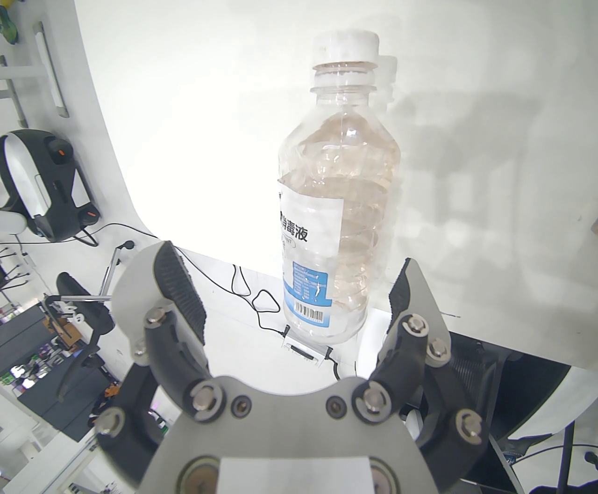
If I drew a straight line from pixel 315,236 to pixel 119,39, how long would it be?
[A] 149 mm [B] 89 mm [C] 250 mm
[C]

If I drew a straight line from pixel 274,293 to pixel 420,329, how long would it be?
[A] 347 mm [B] 624 mm [C] 1122 mm [D] 193 mm
[C]

If I drew a straight line from pixel 109,54 to pixel 138,100, how long would it be?
[A] 50 mm [B] 104 mm
[A]

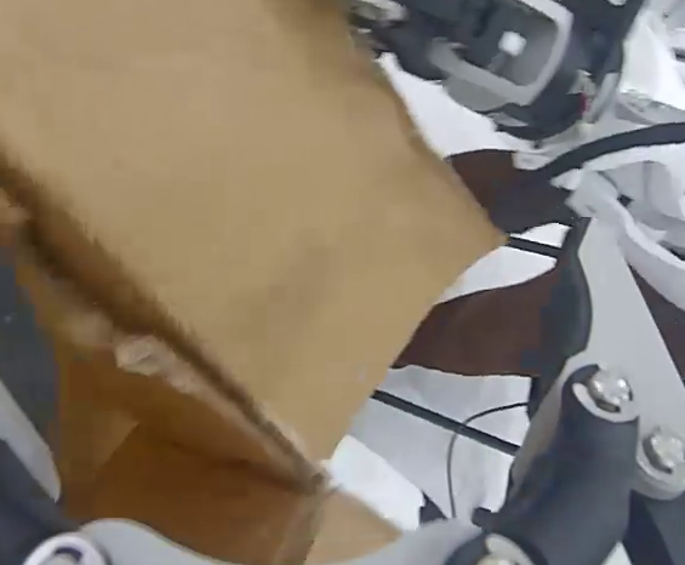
If I drew a straight line from pixel 11,481 to pixel 586,501, how long would it be?
[A] 206 mm [B] 70 mm [C] 120 mm [D] 354 mm
[B]

If I drew a straight line from pixel 422,393 to pixel 324,426, how long would it be?
[A] 1129 mm [B] 682 mm
[A]

If I drew a straight line from pixel 133,93 to pixel 592,62, how long would it be?
[A] 339 mm [B] 191 mm [C] 107 mm
[B]

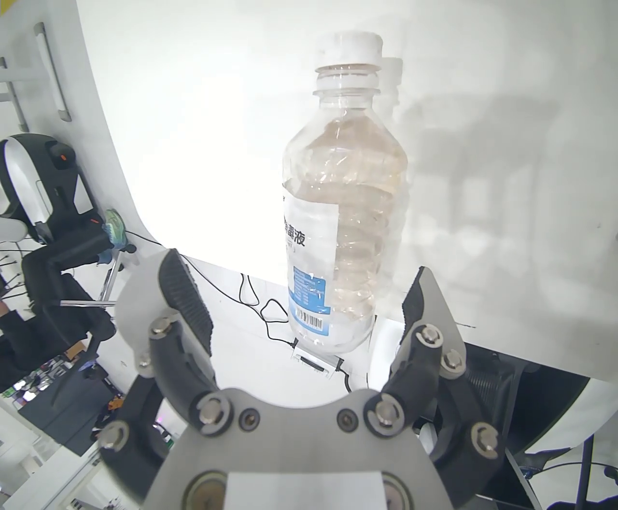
If I drew a straight line from the white cap located at 349,50 to pixel 263,290, how long would it be?
[A] 731 mm [B] 1153 mm
[B]

If I drew a straight line from pixel 173,204 to pixel 266,309, how long would it be?
[A] 1064 mm [B] 1845 mm [C] 613 mm [D] 354 mm
[A]

If I drew a straight line from pixel 244,282 to pixel 371,126, how long would it be?
[A] 552 mm [B] 1179 mm
[B]

